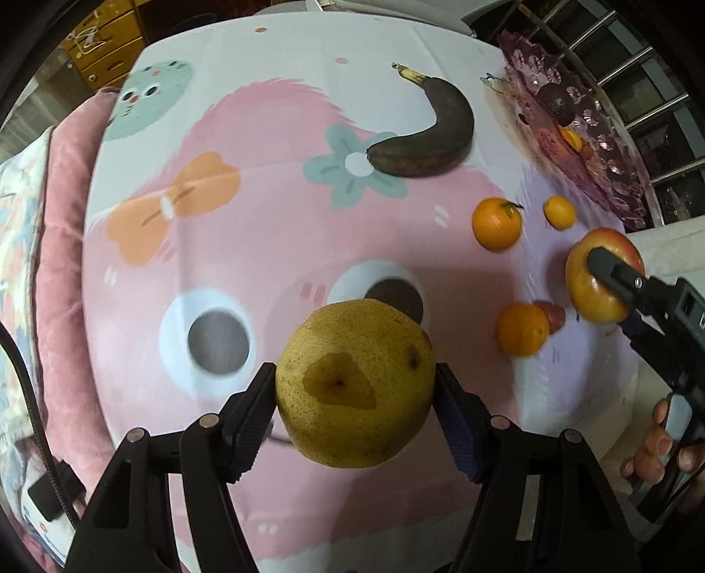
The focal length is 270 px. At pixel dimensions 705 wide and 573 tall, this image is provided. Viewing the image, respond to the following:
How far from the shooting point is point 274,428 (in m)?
0.151

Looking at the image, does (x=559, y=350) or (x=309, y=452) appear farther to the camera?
(x=559, y=350)

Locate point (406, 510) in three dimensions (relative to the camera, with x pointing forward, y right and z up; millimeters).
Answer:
(161, 43, -164)

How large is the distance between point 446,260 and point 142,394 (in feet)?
0.756

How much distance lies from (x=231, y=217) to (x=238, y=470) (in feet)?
0.474

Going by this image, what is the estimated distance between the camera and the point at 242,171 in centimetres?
15.9

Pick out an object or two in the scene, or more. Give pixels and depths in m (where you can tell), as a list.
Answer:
- smaller orange [560,213]: 0.186 m
- yellow pear [356,382]: 0.087 m
- blackened banana [429,136]: 0.160 m
- printed cloth [264,246]: 0.159 m
- small red fruit [556,315]: 0.167 m
- pink glass bowl [617,176]

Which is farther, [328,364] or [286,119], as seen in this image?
[286,119]

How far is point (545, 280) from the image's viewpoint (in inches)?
7.83

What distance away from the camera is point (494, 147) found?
0.661 ft

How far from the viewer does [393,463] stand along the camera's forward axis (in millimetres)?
163

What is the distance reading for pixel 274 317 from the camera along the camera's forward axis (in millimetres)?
157

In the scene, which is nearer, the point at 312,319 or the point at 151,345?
the point at 312,319

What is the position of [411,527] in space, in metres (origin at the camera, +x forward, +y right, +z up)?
(0.161, 0.050, -0.188)

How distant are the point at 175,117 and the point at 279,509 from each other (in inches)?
12.35

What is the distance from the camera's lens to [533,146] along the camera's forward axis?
0.216m

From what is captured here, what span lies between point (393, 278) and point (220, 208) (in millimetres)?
122

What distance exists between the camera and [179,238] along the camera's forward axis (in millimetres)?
149
